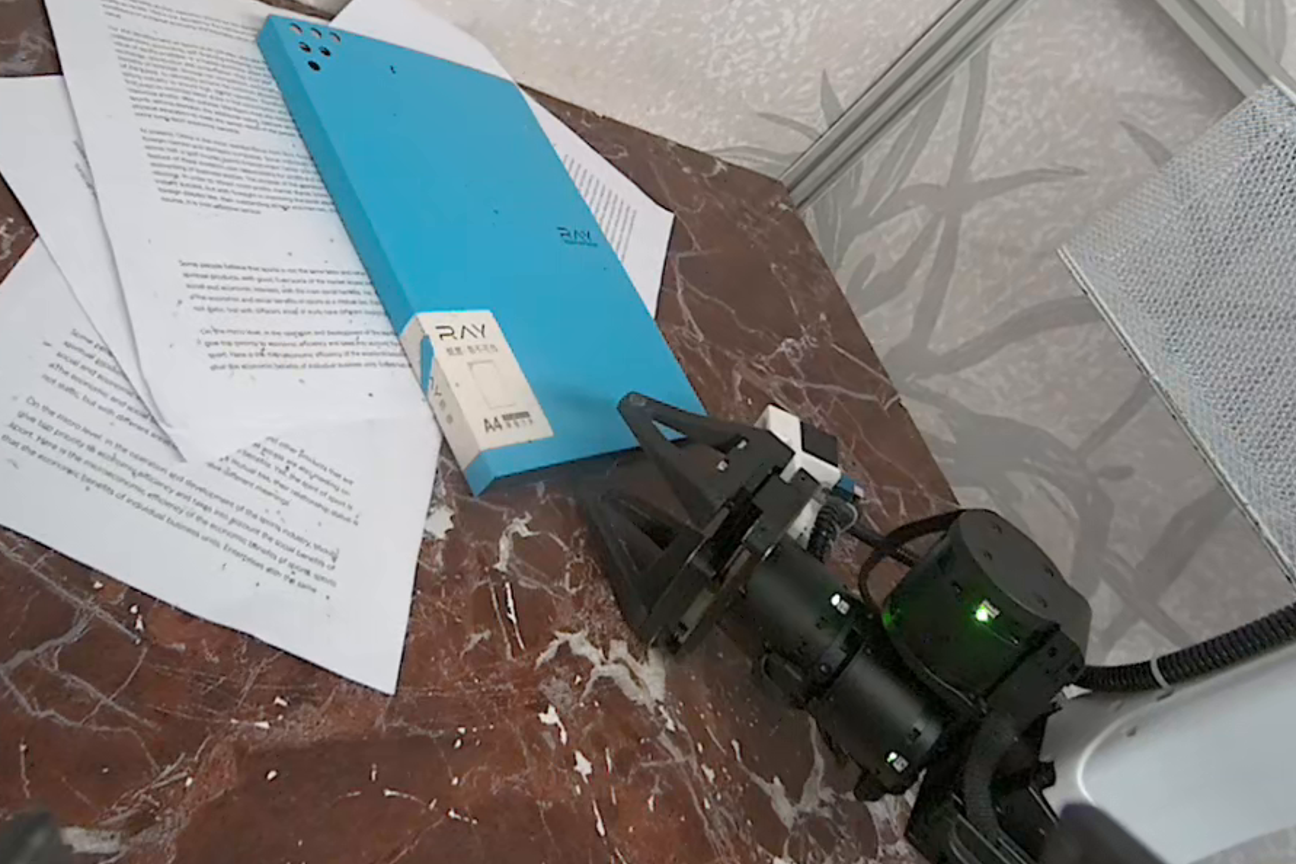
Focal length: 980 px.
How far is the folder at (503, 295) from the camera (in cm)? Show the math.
Physical size ≈ 30.6 cm
Opposite edges: (361, 36), (592, 455)
Size in pixels = sqrt((592 - 361)^2 + (455 - 36)^2) = 478 px
Depth = focal length * physical size / size in pixels = 980 * 30.6 / 478 = 62.7 cm
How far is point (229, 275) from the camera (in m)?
0.49
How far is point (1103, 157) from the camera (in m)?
0.86
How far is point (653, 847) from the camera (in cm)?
44.9
